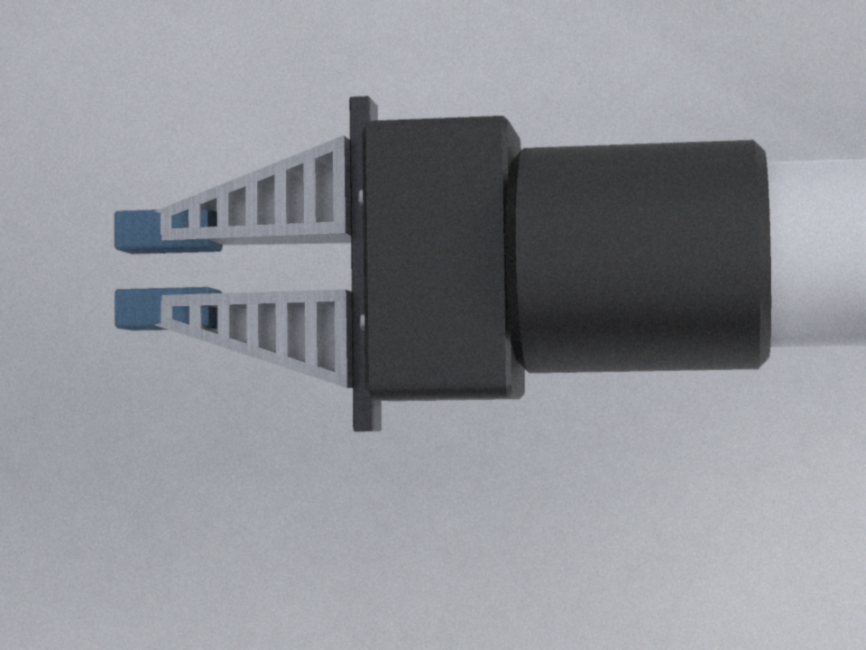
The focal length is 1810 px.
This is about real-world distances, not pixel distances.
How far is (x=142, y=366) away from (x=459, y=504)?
0.137m

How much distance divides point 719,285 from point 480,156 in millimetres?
73

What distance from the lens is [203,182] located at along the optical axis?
2.462 feet

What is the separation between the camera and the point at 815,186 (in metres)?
0.473

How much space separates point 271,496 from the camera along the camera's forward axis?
0.677 metres

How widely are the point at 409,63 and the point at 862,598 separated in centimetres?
29.7

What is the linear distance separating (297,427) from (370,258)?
213mm

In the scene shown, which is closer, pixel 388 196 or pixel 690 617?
pixel 388 196

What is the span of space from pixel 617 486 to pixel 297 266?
15.8cm

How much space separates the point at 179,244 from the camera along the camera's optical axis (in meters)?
0.509

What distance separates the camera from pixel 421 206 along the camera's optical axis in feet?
1.599

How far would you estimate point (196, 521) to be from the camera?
67.2 cm

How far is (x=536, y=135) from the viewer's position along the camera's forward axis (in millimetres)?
760

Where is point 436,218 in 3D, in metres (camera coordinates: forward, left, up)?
(0.487, -0.001, 0.028)

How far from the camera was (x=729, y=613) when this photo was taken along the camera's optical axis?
2.133ft

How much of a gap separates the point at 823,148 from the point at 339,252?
0.677 feet

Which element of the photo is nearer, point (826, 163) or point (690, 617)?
point (826, 163)

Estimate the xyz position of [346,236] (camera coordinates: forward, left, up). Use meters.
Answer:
(0.508, 0.024, 0.025)

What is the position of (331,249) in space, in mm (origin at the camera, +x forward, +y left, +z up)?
(732, 41, 30)

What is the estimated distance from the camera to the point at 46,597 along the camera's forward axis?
0.657 meters
